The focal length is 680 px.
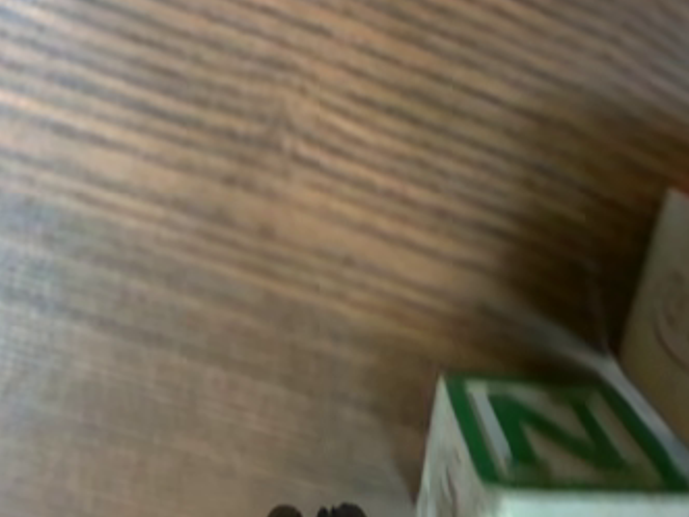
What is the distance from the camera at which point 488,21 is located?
0.307 ft

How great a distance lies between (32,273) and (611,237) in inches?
3.52

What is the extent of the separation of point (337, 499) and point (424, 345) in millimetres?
34

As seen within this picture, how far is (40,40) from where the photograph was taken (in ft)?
0.299

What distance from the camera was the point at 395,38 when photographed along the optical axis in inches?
3.68

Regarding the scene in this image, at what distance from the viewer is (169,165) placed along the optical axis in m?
0.098

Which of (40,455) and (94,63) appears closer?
(94,63)

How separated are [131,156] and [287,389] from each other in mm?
45

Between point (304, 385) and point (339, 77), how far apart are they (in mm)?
49

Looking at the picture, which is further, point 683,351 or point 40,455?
point 40,455

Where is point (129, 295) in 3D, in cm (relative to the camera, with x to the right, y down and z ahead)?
(-3.4, 0.6, 10.5)

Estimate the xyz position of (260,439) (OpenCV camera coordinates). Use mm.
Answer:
(-15, 31, 115)

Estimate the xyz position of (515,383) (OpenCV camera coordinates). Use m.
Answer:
(0.028, 0.021, 0.111)

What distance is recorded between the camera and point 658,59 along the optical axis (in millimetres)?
96

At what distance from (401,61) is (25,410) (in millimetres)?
83

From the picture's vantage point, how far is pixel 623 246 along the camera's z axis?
0.348ft

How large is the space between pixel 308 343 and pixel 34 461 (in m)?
0.054

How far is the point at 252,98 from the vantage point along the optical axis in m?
0.095

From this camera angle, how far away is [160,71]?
93mm

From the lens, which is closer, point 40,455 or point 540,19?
point 540,19

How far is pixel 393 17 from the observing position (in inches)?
3.65
